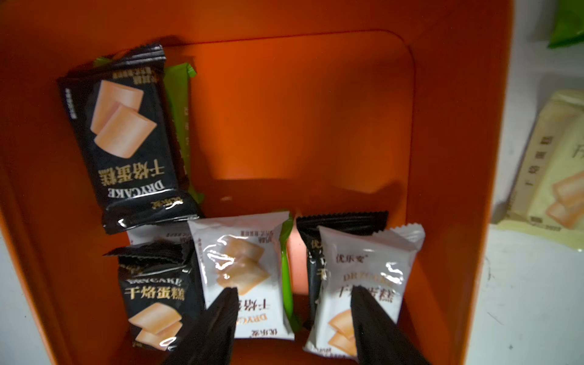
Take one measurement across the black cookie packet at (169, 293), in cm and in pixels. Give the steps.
Physical size ≈ 4.6 cm
Edges: (124, 304), (201, 286)
Size in the image = √((201 − 124)² + (304 − 286)²) = 79 px
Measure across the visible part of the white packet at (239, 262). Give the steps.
Physical size ≈ 6.8 cm
Edges: (238, 216), (243, 337)
Size in the image = √((243 − 238)² + (337 − 216)²) = 121 px
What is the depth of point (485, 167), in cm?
7.3
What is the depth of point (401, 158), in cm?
12.5
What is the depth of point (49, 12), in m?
0.076
